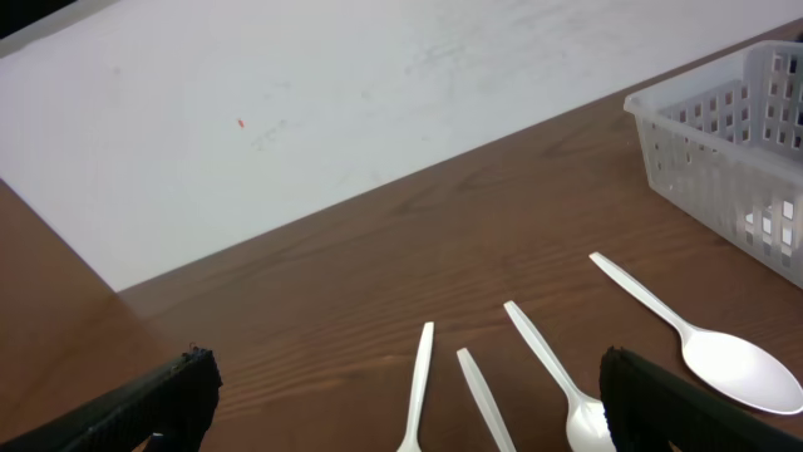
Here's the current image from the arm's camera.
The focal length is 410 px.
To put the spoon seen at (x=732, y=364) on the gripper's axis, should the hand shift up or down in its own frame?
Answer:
down
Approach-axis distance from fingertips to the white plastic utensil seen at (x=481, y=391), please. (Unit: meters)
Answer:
0.127
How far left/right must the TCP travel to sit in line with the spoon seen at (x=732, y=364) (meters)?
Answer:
right 0.180
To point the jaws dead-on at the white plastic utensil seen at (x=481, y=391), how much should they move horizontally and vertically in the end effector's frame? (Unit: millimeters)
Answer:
right 52, down 148
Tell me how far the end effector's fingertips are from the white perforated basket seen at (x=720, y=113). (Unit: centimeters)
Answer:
39.9
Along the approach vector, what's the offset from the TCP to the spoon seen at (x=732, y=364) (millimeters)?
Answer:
95
